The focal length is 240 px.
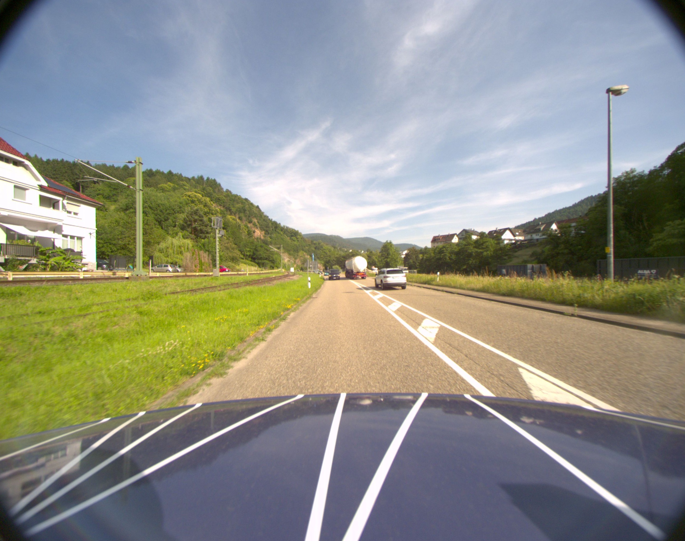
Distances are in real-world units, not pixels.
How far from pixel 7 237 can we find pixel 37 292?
21.8 metres

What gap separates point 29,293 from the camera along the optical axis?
889 centimetres

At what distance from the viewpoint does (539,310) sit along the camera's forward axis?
7.94 m

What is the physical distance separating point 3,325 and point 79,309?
7.97 ft

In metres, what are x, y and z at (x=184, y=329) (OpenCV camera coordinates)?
(-4.54, 1.60, 6.87)

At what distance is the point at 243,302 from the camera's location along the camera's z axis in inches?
448

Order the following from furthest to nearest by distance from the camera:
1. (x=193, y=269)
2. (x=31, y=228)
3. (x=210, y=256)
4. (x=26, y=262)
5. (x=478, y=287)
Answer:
(x=210, y=256), (x=193, y=269), (x=31, y=228), (x=26, y=262), (x=478, y=287)

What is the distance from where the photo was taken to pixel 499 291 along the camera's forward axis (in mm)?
12247

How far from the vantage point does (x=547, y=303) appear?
914cm

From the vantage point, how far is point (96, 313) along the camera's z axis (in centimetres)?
706

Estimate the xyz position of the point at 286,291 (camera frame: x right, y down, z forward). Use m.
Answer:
(-4.18, 1.36, 17.52)

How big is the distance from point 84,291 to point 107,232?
150ft

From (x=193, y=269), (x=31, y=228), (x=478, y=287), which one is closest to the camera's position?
(x=478, y=287)

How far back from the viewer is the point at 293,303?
456 inches

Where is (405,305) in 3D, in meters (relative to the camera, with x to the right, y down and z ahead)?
(2.84, 1.48, 11.12)

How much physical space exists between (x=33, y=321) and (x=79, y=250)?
3148 cm

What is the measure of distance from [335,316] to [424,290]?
10779mm

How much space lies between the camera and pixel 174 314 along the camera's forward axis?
7.70 meters

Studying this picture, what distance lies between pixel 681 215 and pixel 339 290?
280 feet

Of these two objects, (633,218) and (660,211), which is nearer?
(660,211)

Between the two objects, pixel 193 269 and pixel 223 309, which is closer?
pixel 223 309

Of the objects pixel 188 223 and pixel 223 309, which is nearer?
pixel 223 309

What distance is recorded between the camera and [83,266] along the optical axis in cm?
2814
